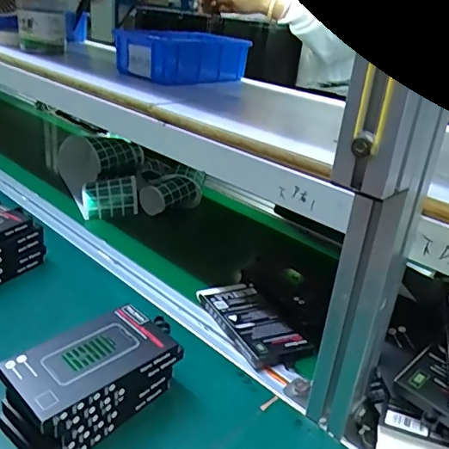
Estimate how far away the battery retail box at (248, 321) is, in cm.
58.0
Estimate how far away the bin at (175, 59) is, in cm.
75.6
